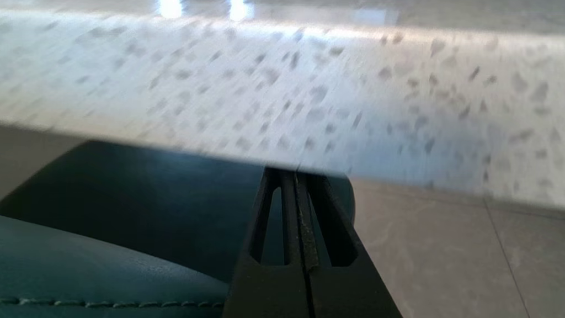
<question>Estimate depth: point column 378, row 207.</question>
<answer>approx. 53.8 inches</answer>
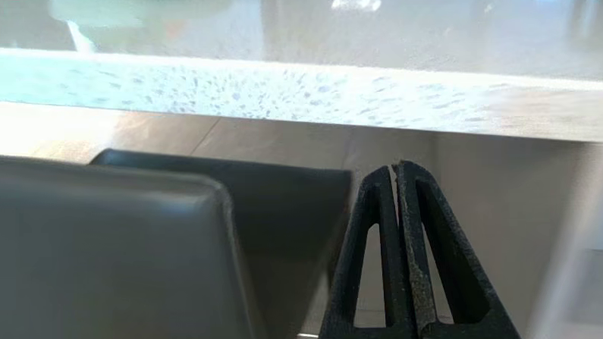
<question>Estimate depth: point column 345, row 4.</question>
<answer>approx. 18.0 inches</answer>
